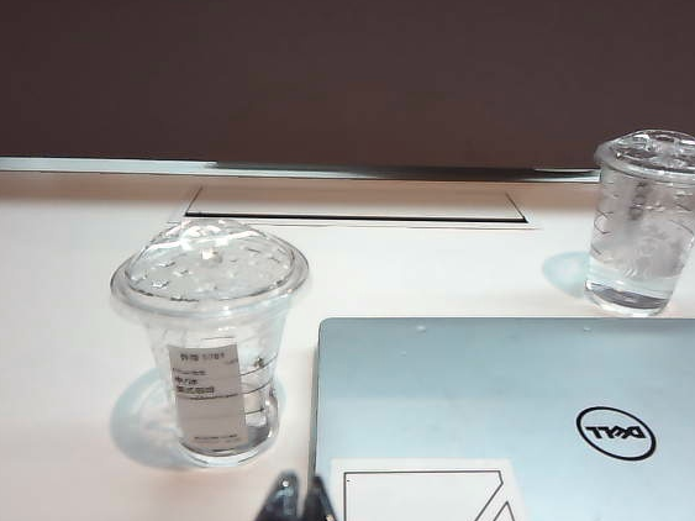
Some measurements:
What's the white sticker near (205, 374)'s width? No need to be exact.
3 centimeters, roughly.
